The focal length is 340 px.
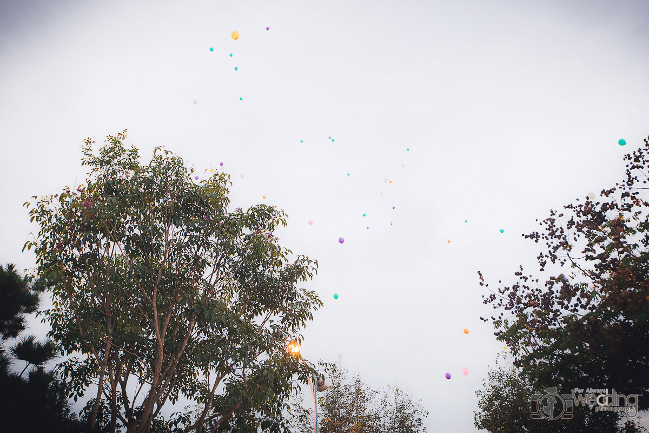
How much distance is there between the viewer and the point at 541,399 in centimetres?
995

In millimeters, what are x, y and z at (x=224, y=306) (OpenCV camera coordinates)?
(-1839, 1660, 6344)

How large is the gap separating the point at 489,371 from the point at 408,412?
4586 mm

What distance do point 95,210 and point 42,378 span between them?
291 centimetres

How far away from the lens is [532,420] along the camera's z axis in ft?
36.3

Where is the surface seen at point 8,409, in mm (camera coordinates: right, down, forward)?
(-2794, 1712, 3047)

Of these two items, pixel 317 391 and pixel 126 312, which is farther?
pixel 317 391

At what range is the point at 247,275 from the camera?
6750 mm

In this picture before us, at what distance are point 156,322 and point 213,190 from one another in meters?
2.57

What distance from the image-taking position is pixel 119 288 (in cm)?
583

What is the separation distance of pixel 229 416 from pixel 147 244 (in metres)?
3.49

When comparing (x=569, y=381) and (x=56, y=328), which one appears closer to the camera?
(x=56, y=328)

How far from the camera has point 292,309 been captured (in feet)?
22.8

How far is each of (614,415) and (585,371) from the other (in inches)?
142

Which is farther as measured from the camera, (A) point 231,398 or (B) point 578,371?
(B) point 578,371

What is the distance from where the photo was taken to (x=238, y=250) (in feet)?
21.4

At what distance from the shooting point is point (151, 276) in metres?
6.07

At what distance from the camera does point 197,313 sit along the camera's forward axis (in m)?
5.69

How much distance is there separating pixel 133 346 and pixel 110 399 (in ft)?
4.19

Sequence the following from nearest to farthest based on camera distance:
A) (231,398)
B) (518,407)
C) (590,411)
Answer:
(231,398) < (590,411) < (518,407)

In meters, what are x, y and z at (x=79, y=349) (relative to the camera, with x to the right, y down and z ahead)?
(-4.24, 2.29, 5.95)

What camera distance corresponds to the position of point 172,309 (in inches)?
242

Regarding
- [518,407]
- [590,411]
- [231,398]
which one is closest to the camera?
[231,398]
